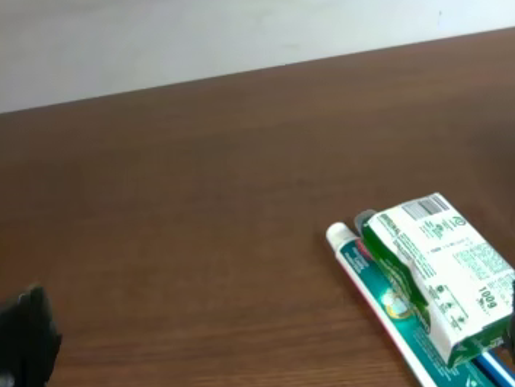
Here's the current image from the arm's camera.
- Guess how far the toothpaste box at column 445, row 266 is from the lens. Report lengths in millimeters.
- ~245 millimeters
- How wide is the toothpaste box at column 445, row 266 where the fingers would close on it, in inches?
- ~2.1 inches
